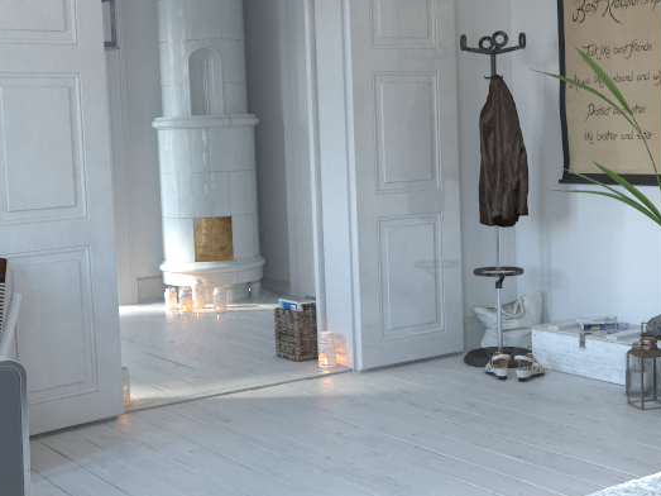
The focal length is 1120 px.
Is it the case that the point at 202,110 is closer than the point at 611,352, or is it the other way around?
the point at 611,352

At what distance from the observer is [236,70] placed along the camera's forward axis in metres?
7.98

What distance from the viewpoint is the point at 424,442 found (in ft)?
14.2

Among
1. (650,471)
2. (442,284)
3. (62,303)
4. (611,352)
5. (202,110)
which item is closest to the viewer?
(650,471)

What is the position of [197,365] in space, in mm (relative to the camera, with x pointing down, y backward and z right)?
(617, -5927, -701)

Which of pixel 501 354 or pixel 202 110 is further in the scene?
pixel 202 110

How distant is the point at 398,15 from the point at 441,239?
1164mm

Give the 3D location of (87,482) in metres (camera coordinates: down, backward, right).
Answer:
(0.83, -3.99, -0.86)

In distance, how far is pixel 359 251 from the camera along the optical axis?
18.1ft

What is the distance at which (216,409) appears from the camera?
16.3 feet

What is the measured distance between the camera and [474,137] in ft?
19.7

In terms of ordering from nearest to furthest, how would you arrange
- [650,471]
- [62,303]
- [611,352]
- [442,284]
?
[650,471], [62,303], [611,352], [442,284]

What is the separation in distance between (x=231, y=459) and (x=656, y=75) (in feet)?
8.93

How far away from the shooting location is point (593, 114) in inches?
222

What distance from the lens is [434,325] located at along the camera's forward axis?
583 centimetres

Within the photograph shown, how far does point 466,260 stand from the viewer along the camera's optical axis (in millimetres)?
6033

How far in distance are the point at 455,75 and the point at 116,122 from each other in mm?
3120

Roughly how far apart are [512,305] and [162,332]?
88.0 inches

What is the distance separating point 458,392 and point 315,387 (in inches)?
27.0

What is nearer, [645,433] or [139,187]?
[645,433]

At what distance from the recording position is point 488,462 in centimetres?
406

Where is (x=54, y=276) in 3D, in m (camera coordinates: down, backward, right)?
(0.12, -4.60, -1.13)

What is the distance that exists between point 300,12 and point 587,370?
3.68 meters
